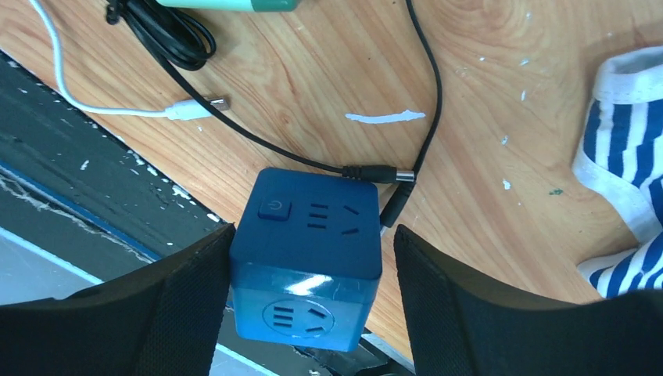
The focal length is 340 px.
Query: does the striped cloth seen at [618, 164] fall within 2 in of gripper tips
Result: no
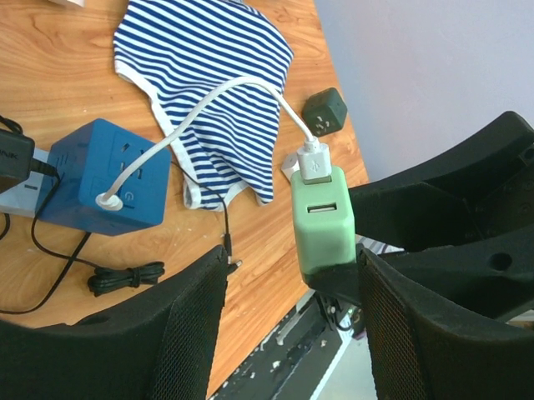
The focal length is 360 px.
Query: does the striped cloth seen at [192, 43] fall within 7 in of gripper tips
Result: no
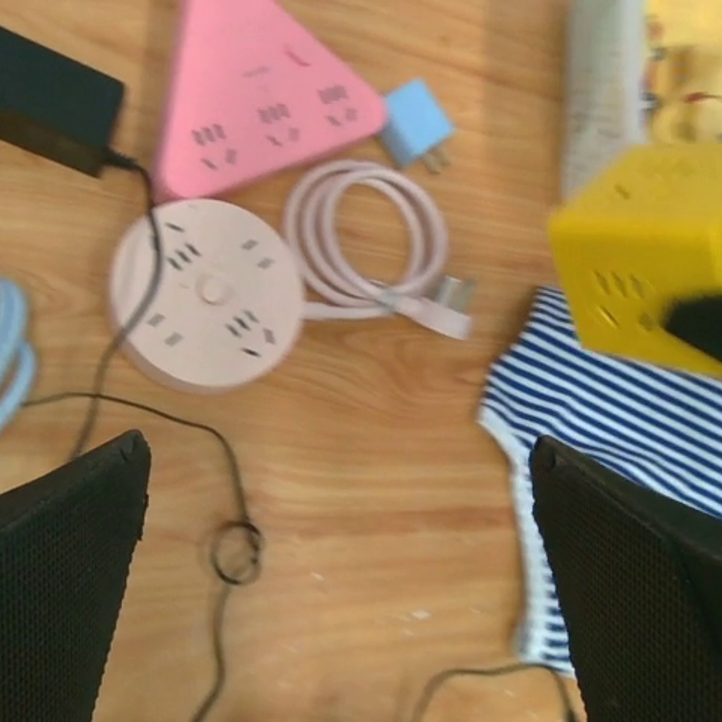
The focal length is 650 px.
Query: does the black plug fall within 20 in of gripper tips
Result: yes
